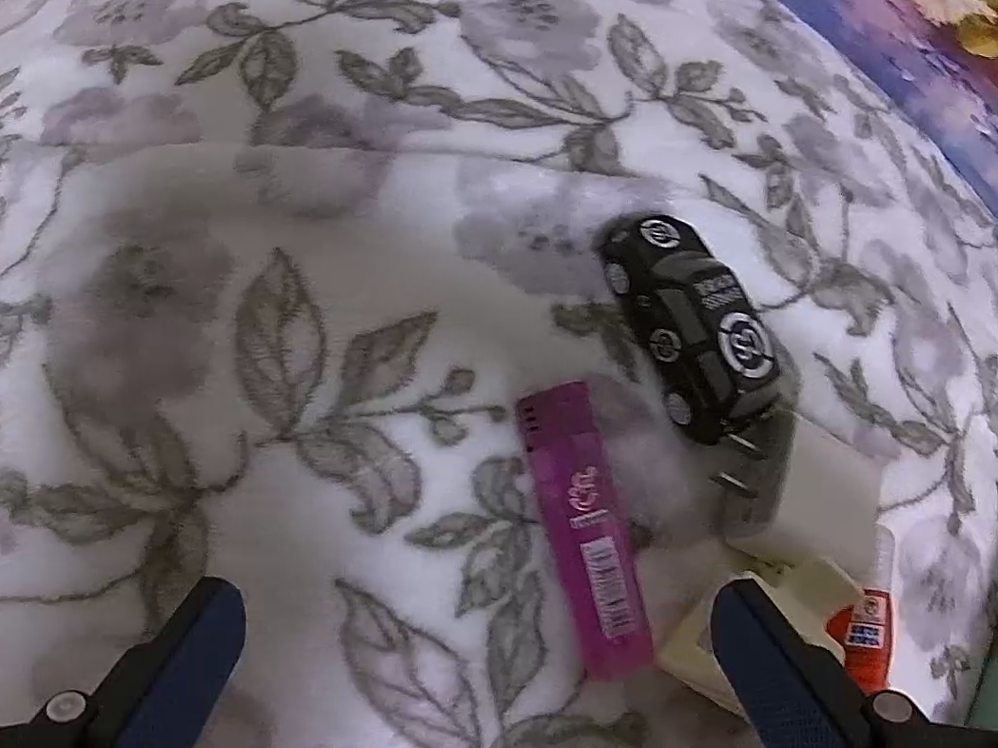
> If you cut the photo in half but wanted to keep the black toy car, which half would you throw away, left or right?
Left
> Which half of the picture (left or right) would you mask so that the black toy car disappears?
Right
